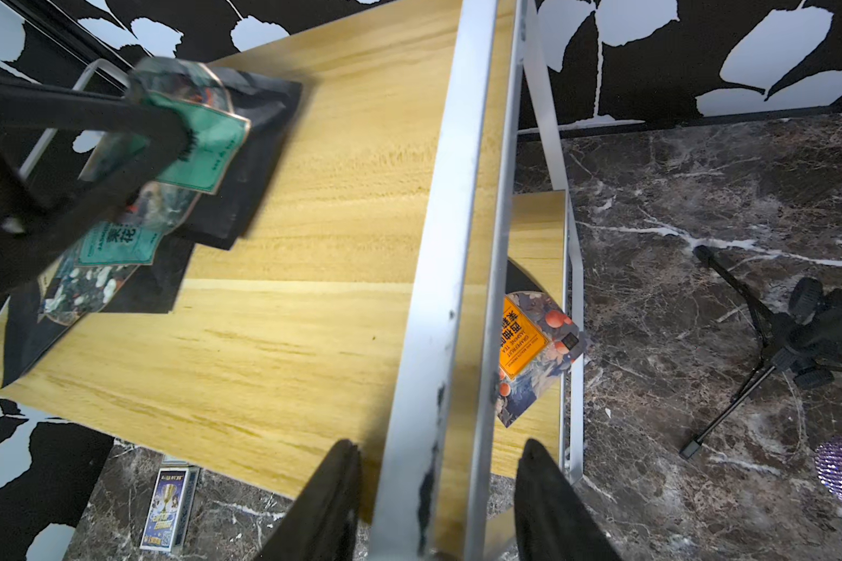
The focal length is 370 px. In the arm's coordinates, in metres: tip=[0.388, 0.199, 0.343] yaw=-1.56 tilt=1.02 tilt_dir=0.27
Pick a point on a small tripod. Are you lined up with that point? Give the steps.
Small tripod: at (801, 336)
Going straight down, the gripper lands at: (435, 452)
Gap right in the picture ~ 0.187 m
Gap up in the picture ~ 0.074 m
Picture right, in the arm's axes = (cos(yaw), sin(yaw)) = (cos(-1.56), sin(-1.56)) = (0.011, -1.000)
Picture up, in the arm's axes = (-sin(yaw), cos(yaw)) = (1.000, 0.011)
Move = gap right * picture right + gap up * picture up = 0.187 * (0.011, -1.000) + 0.074 * (1.000, 0.011) = (0.076, -0.186) m
Goal = tip + move = (0.388, 0.199) + (0.076, -0.186) = (0.464, 0.013) m
Distance to move = sqrt(0.076**2 + (-0.186)**2) = 0.201 m
Lined up (within 0.02 m)? 0.201 >= 0.02, so no
